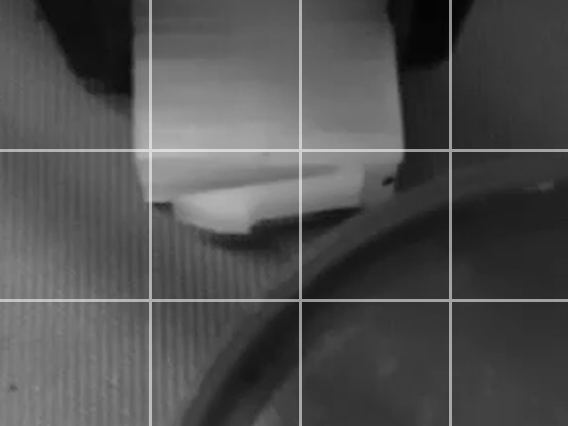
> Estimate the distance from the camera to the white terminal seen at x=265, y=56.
11.5 centimetres
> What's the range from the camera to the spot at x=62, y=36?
11.4 centimetres
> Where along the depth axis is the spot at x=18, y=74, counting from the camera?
12.6 centimetres
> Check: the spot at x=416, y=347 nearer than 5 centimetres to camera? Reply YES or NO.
NO
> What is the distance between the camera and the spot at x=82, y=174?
12.2 centimetres
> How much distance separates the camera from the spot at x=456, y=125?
12.4 centimetres
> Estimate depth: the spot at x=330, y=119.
11.2 centimetres
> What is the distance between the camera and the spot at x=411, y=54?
11.9 centimetres
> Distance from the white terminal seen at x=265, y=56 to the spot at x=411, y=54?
1.5 centimetres
